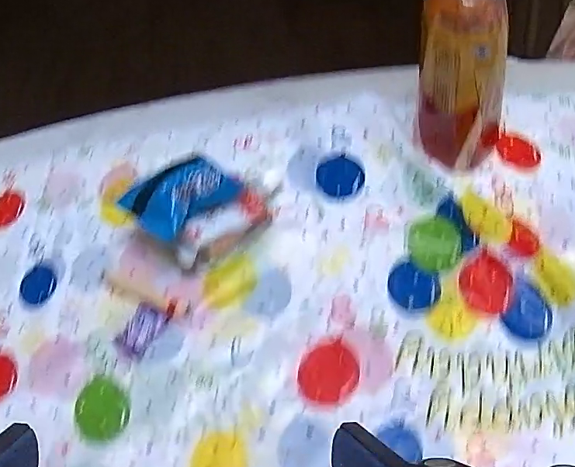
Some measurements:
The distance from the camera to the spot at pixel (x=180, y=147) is 54.3 cm.
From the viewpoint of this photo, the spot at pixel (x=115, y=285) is 45.7 cm away.
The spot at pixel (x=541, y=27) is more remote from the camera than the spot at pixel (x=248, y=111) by 27.7 cm.
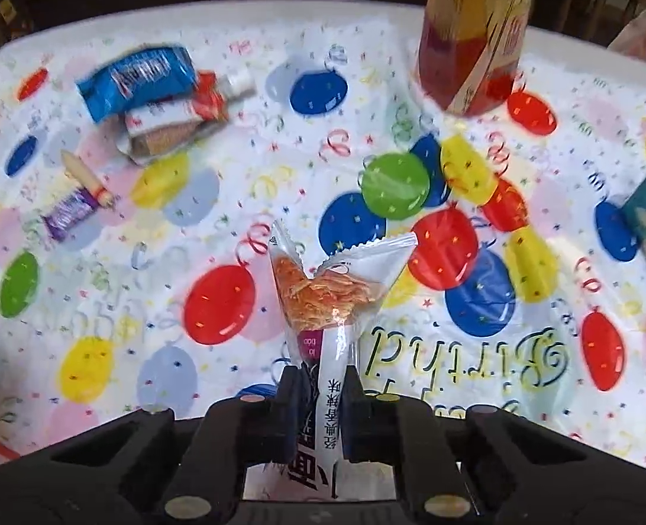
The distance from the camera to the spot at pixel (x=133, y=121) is 28.2 cm.
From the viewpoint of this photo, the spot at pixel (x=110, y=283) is 26.8 cm away.
